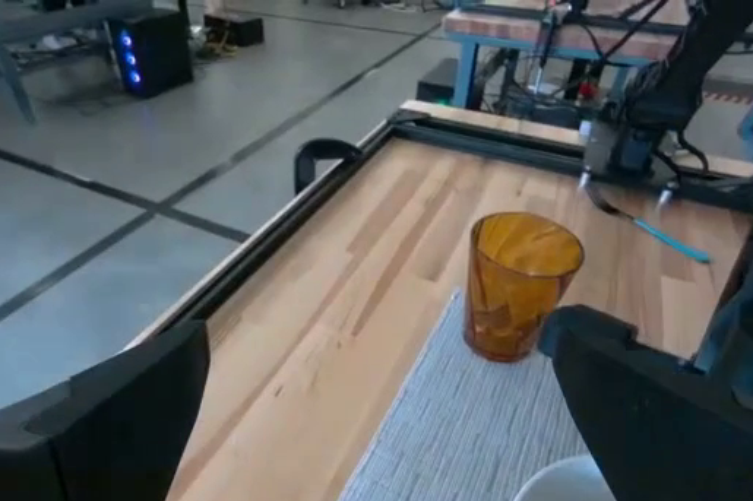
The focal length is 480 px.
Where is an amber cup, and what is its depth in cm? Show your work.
Pixel: (525, 256)
Opposite edges: (518, 359), (529, 214)
Size in pixels = √((529 - 518)² + (359 - 214)²) = 145 px
Actual size ≈ 13.4 cm
Distance = focal length · actual size / size in pixels = 480 · 13.4 / 145 = 44.4 cm
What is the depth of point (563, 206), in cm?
66.3
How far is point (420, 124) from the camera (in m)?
0.852
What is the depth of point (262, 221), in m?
2.227
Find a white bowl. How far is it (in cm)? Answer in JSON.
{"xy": [565, 497], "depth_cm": 29.7}
